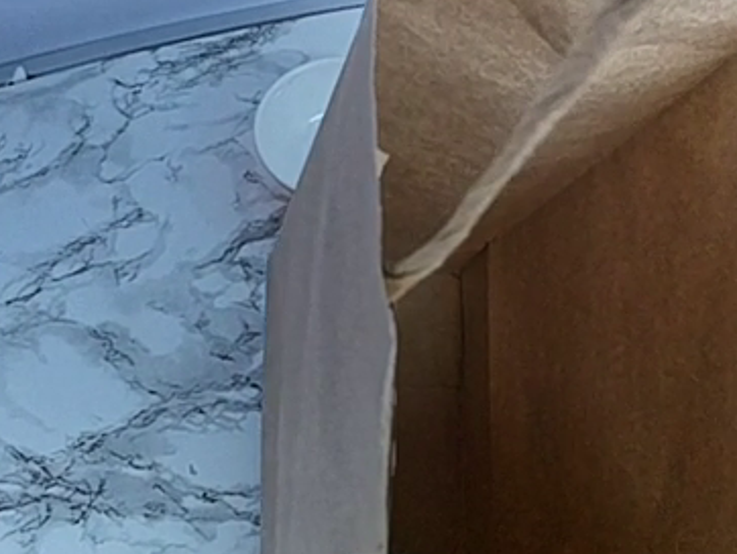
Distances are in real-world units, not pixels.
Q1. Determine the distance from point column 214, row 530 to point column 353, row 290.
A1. About 35.8 cm apart.

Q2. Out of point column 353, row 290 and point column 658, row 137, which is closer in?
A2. point column 353, row 290

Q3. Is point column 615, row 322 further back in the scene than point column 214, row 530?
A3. No

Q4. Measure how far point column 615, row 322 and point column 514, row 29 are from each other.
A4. Close to 11.9 cm.

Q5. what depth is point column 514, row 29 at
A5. Maybe 16.2 cm.

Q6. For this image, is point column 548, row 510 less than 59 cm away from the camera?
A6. Yes

